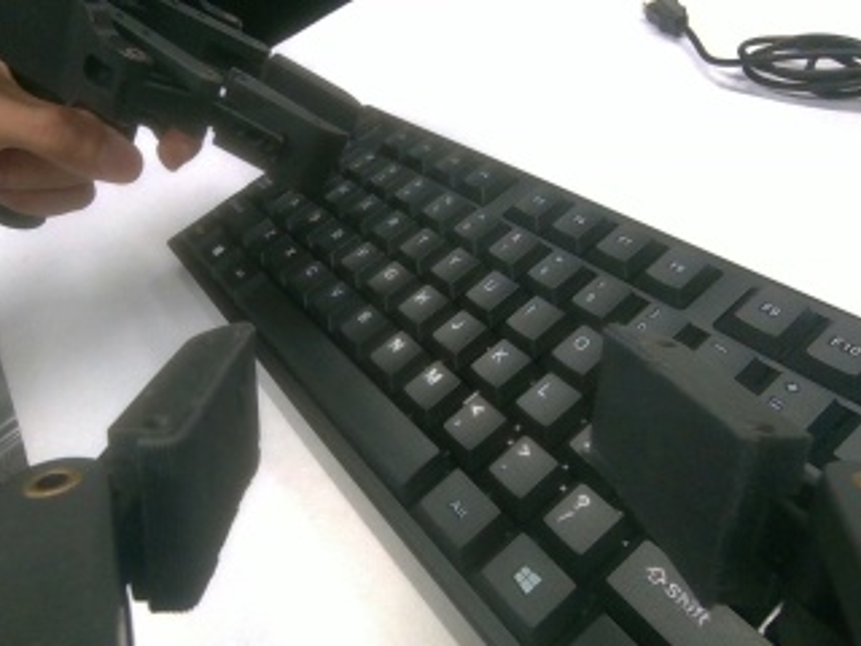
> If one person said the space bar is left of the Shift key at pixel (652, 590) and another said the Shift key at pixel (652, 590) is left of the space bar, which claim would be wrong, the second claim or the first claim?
the second claim
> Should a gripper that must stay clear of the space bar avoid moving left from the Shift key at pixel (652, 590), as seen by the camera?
yes
